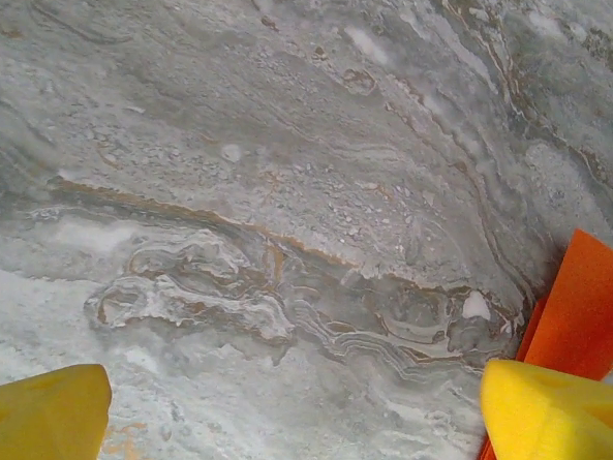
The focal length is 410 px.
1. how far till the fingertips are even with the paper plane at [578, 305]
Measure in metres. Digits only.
0.149
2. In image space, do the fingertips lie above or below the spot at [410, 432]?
above
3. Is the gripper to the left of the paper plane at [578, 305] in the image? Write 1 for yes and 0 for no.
1
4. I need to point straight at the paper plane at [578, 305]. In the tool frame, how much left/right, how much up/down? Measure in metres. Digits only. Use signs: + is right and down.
0.187, 0.084
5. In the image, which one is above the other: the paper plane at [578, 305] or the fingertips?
the paper plane at [578, 305]
